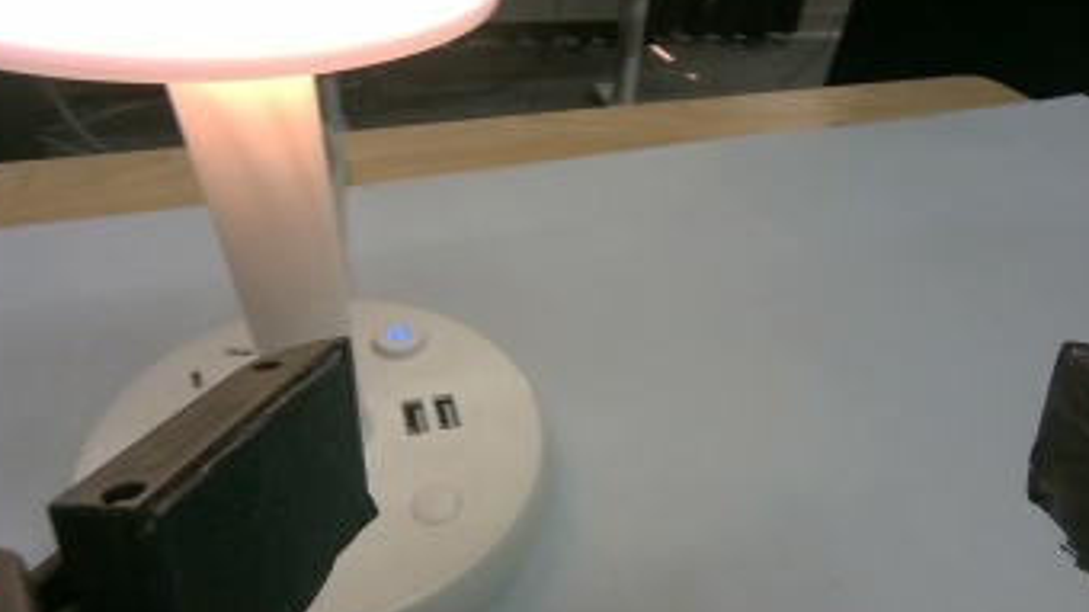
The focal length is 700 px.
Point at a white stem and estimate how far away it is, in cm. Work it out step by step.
Position in the image: (251, 120)
Endpoints: (217, 219), (332, 191)
Span in pixels = √((332 - 217)² + (219 - 191)²) = 118 px
True span ≈ 2.2 cm
Depth = focal length · true span / span in pixels = 700 · 2.2 / 118 = 13.1 cm
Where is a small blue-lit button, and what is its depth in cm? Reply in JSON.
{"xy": [398, 341], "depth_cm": 21.2}
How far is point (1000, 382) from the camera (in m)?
0.286
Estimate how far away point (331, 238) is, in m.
0.145
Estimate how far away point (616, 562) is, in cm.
20.2
